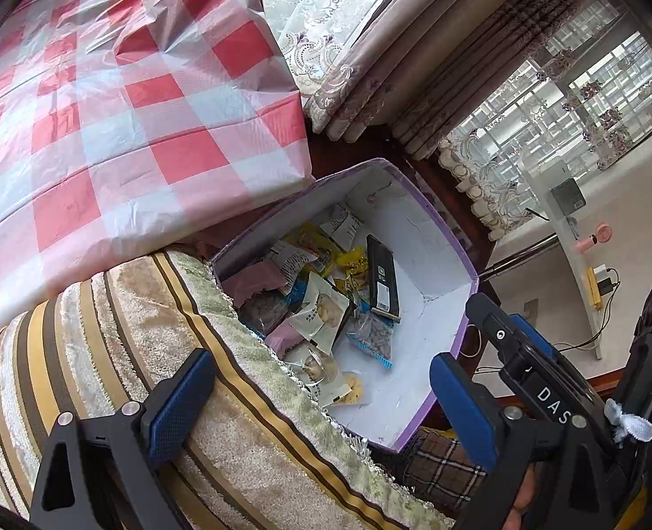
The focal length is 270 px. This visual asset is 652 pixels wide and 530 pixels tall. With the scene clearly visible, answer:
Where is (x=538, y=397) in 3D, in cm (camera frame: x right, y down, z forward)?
(9.8, 5.9, 8.5)

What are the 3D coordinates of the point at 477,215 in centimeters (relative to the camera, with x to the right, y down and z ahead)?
(97.0, -32.8, 153.7)

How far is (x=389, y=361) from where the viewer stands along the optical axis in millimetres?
345

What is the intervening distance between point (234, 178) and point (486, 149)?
164.1 centimetres

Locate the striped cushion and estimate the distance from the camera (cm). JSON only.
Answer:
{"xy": [106, 338], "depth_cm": 8.2}

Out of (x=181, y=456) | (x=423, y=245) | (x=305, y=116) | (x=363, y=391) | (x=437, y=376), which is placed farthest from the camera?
(x=305, y=116)

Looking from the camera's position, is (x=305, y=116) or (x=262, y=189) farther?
(x=305, y=116)

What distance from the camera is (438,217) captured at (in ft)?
1.262

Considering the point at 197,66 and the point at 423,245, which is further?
the point at 423,245

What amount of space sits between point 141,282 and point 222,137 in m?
0.156

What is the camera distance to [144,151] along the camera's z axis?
0.171 meters

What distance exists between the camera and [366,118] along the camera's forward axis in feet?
3.570

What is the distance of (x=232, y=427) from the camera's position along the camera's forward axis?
8.6 centimetres

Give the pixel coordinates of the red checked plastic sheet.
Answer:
[106,104]

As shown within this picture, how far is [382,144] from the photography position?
5.146 ft

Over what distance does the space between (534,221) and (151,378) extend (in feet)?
5.910

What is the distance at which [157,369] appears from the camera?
3.37 inches

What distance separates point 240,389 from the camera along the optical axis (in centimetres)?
10.1

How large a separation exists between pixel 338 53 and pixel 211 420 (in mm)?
1287
